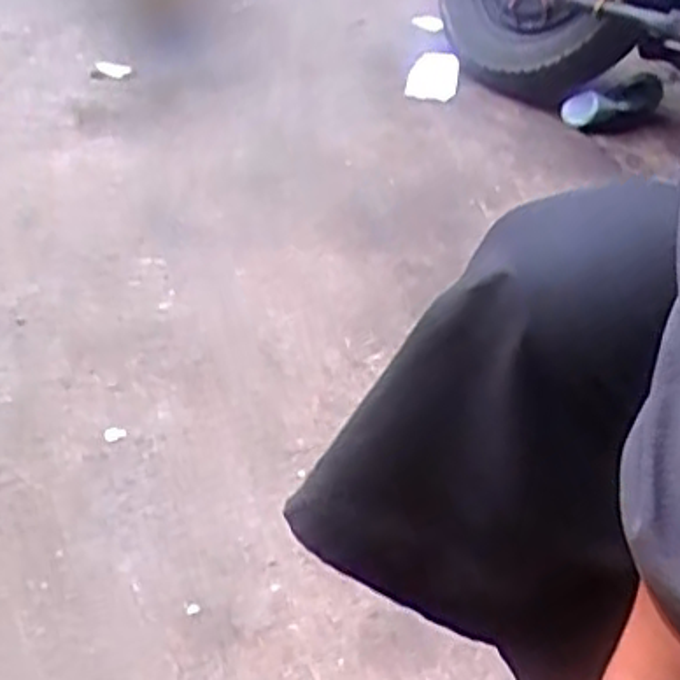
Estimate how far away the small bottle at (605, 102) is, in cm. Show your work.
Edges: (561, 119), (663, 85)
Real span ≈ 13.5 cm
Span in pixels = √((663 - 561)² + (119 - 85)²) = 108 px
Focal length ≈ 990 px
Depth = focal length · real span / span in pixels = 990 · 13.5 / 108 = 123.8 cm
